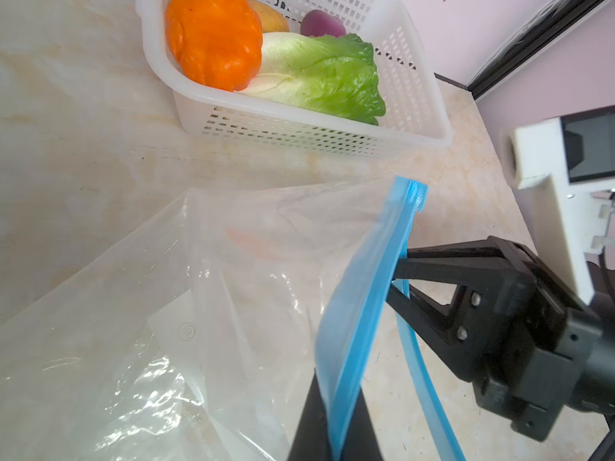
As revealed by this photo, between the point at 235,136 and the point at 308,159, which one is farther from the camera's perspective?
the point at 308,159

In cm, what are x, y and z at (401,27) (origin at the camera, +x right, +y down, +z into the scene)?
(14.3, -29.0, 42.9)

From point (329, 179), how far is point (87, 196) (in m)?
0.250

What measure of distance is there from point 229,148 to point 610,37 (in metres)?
0.756

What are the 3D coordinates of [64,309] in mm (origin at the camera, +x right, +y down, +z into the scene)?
(-172, 52, 231)

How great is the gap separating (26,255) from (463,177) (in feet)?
1.988

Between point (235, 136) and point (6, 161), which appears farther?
point (235, 136)

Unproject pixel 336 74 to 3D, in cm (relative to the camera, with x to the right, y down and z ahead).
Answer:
(3.0, -14.7, 29.0)

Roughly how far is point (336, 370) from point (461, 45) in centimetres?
77.6

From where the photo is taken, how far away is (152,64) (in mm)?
207

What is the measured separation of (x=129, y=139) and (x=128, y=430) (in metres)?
0.221

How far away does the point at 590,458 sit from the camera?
45.5 cm

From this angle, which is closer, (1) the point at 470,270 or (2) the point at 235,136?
(1) the point at 470,270

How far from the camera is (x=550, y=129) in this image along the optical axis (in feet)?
0.426

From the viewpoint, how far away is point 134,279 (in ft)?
0.838

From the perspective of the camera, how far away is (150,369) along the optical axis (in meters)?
0.242

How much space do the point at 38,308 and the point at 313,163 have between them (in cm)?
28.4

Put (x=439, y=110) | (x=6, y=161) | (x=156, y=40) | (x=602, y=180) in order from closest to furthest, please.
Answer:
(x=602, y=180)
(x=156, y=40)
(x=6, y=161)
(x=439, y=110)

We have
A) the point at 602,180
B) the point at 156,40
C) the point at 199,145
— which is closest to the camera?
the point at 602,180

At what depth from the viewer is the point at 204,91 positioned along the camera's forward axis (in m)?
0.216

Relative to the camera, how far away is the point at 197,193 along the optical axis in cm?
30.0

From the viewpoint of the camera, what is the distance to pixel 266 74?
28.0 cm

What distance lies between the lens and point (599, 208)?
0.437 ft
